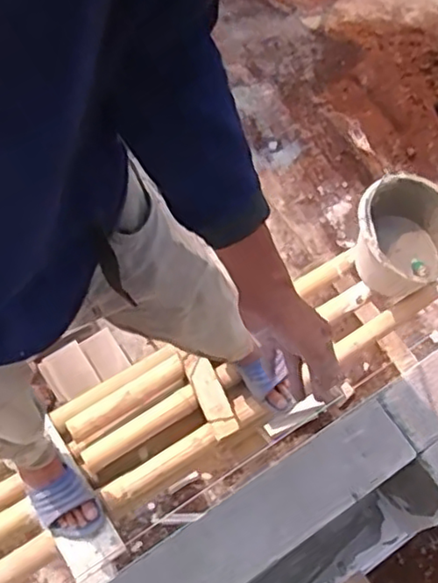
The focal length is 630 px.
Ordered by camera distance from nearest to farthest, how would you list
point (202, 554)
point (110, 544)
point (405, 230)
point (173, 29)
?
1. point (173, 29)
2. point (202, 554)
3. point (110, 544)
4. point (405, 230)

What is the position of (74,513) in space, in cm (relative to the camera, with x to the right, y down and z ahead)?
(-30.8, 47.3, 133.3)

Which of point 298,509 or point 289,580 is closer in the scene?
point 298,509

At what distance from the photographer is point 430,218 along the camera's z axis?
153.4 centimetres

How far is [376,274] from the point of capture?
1.543 meters

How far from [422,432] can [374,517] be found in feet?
0.684

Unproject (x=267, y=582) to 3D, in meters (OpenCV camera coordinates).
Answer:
(0.058, 0.350, 0.732)

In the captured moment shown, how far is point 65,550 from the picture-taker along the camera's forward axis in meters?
1.329

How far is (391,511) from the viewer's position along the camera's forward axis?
76.8 cm

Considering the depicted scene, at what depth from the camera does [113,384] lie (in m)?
1.466

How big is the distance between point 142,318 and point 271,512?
0.358 meters

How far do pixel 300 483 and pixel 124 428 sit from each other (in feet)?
2.855

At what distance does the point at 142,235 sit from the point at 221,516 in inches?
11.98

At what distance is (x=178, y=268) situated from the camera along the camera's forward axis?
751 millimetres

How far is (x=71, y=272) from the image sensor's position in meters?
0.561

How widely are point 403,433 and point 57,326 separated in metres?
0.354

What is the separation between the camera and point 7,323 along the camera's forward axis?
527 mm

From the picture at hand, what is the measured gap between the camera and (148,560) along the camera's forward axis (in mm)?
579

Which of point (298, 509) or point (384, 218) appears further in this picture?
point (384, 218)

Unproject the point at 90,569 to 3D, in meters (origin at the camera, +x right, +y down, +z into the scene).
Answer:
(-0.274, 0.593, 1.325)

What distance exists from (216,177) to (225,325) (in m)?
0.410

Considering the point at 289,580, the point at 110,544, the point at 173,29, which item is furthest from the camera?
the point at 110,544

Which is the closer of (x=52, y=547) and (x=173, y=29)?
(x=173, y=29)
